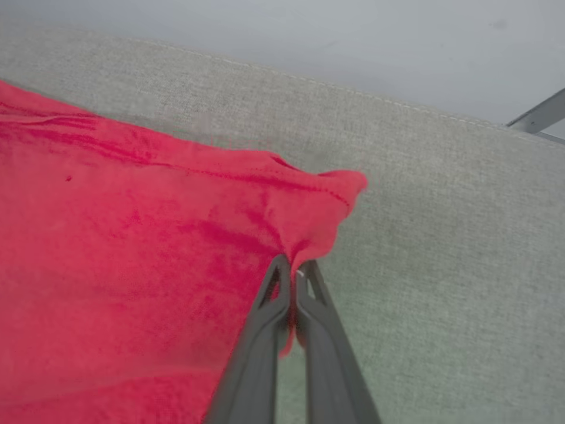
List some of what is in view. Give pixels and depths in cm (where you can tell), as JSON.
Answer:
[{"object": "shirt", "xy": [85, 235], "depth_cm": 16.4}, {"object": "pale wall", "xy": [262, 17]}]

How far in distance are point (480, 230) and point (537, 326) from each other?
2.55 inches

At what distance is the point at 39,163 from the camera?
0.169m

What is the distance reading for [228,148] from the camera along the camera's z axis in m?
0.174

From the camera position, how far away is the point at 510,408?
6.12 inches

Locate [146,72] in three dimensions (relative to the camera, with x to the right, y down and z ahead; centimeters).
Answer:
(-8.8, -9.0, 18.6)

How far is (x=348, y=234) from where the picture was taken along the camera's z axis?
16.8cm

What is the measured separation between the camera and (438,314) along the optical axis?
0.531ft

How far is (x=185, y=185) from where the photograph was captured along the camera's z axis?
169mm

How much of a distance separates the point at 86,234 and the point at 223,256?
81mm

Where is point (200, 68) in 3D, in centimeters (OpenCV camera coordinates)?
(-5.4, -9.3, 18.8)

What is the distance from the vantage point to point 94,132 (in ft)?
0.560

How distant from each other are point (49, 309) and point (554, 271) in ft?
0.964

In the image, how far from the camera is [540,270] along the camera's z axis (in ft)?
0.563

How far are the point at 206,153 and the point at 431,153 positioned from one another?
13.8cm
